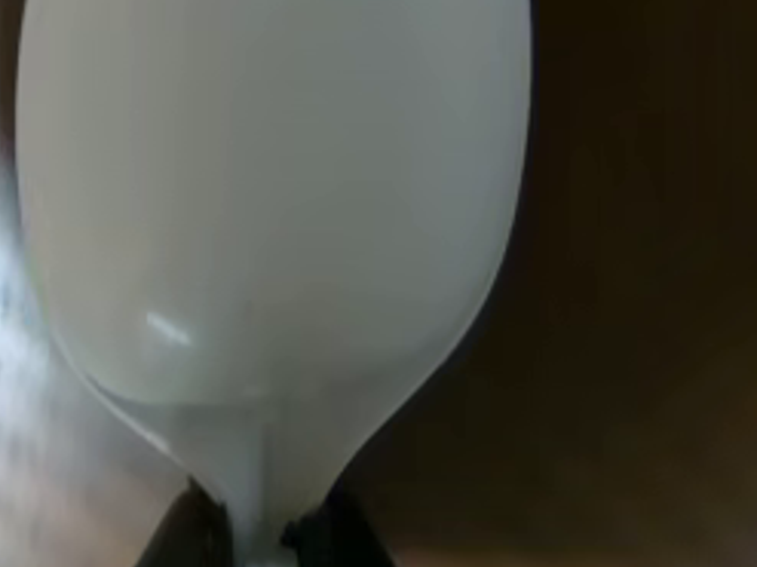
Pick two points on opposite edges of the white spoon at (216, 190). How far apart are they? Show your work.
Actual span ≈ 3.9 cm
Edges: (19, 190), (516, 190)
Span in the image = 516 - 19 = 497 px
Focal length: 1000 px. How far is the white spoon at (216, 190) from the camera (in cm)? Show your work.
Distance = focal length · actual span / span in the image = 1000 · 3.9 / 497 = 7.8 cm
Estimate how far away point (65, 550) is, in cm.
10.3
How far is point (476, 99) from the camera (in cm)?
7.3
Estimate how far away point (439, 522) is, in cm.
9.9
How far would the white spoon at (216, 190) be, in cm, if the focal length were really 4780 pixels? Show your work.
Distance = focal length · actual span / span in the image = 4780 · 3.9 / 497 = 37.5 cm
